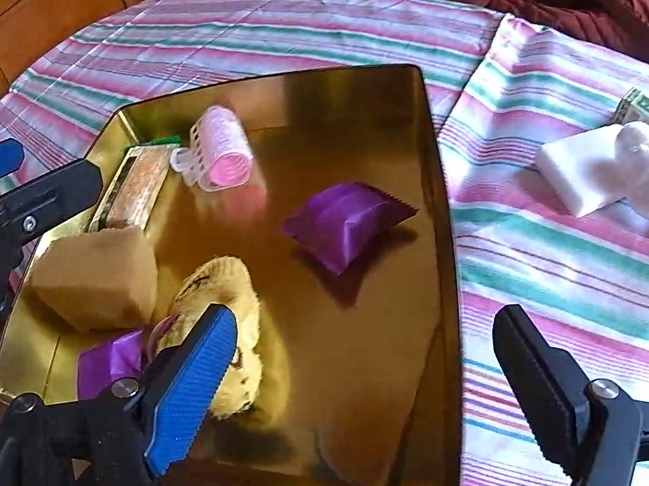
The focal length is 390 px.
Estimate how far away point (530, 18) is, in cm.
46.6
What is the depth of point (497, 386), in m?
0.18
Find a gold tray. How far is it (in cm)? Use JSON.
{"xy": [335, 339], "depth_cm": 20.9}
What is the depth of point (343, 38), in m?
0.42
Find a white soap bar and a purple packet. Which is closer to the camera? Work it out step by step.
White soap bar: at (578, 165), depth ~ 24.0 cm
Purple packet: at (339, 222), depth ~ 21.7 cm
Compare the depths: 21.7 < 24.0
Answer: purple packet
